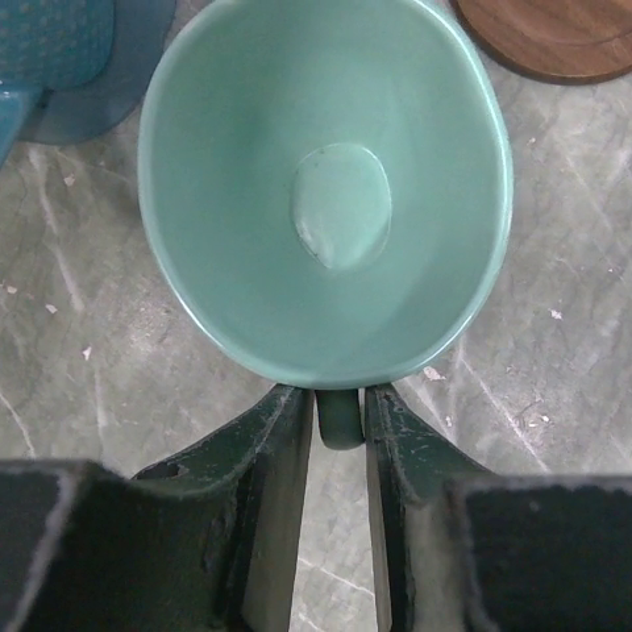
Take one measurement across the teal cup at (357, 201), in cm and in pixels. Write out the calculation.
Actual span ≈ 9.2 cm
Edge pixels: (177, 38), (477, 311)
Span in pixels = √((477 - 177)² + (311 - 38)²) = 406 px
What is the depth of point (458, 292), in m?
0.12
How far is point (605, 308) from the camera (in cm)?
18.3
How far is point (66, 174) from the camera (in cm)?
18.1
